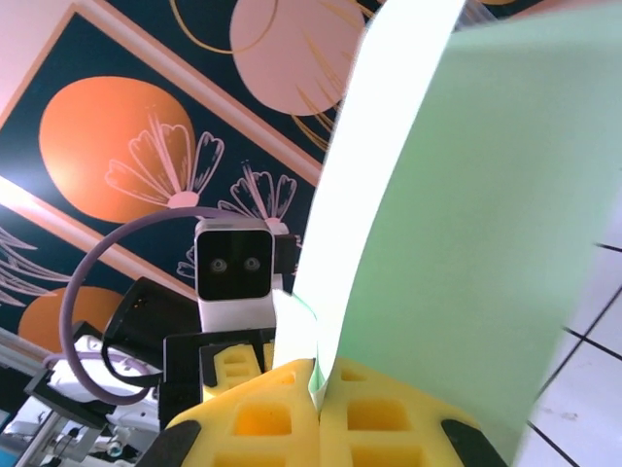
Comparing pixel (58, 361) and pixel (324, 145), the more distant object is pixel (324, 145).
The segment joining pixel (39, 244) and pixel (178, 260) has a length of 24.8 centimeters.
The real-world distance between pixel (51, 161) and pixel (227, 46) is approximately 37.2 centimeters.
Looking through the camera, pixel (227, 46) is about 68.6 centimeters away.
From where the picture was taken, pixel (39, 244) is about 69.0 centimeters away.
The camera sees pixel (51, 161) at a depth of 66.6 centimeters.
